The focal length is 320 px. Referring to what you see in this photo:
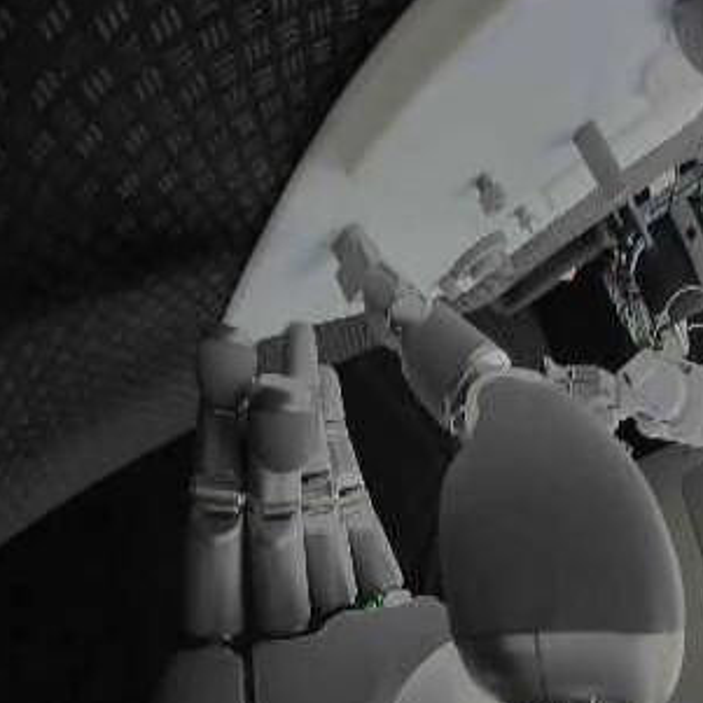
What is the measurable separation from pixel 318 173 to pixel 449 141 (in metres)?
0.05

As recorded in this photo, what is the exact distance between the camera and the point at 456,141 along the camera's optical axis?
4.09 inches

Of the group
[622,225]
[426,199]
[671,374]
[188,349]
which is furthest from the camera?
[622,225]

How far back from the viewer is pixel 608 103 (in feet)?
0.38

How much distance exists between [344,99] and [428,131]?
0.03 m

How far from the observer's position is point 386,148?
0.09 metres

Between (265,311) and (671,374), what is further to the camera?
(671,374)

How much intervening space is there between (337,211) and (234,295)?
5.5cm

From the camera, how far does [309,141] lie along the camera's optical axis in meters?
0.10

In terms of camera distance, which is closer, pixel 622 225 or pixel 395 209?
pixel 395 209

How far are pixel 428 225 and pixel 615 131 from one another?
15.1cm

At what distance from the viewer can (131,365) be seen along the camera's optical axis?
0.13m

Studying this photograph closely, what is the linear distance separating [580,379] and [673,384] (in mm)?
170

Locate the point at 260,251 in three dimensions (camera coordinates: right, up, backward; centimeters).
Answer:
(-3.8, 3.3, -12.8)

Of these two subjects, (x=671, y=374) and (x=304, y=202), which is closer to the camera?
(x=304, y=202)

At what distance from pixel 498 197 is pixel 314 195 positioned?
80 mm

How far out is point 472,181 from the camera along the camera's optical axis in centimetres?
13.5

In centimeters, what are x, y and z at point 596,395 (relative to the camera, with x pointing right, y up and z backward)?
(42.6, -4.8, -43.8)

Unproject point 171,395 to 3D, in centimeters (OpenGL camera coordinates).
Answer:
(-11.0, -1.8, -17.8)

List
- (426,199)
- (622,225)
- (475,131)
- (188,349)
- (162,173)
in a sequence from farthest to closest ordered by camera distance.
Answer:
1. (622,225)
2. (188,349)
3. (426,199)
4. (475,131)
5. (162,173)

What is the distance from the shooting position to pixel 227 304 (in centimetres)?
14.8

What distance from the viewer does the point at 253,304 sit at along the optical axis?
158 millimetres

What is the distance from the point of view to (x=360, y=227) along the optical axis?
0.484ft
